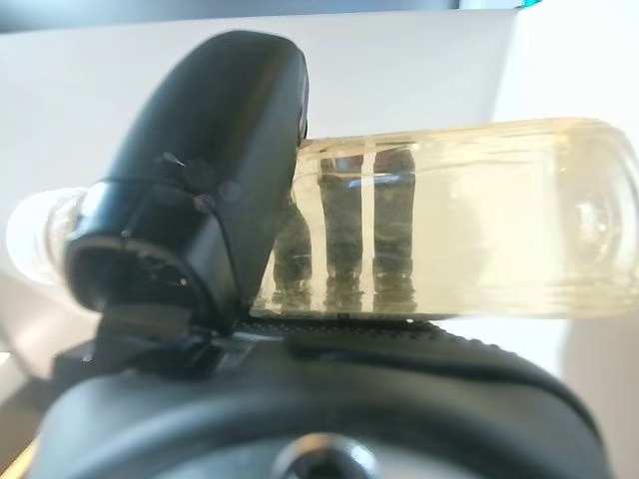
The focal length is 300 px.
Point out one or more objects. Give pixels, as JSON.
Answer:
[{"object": "bottle", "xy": [478, 230]}]

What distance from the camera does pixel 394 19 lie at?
243 mm

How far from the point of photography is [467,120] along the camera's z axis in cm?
25.3
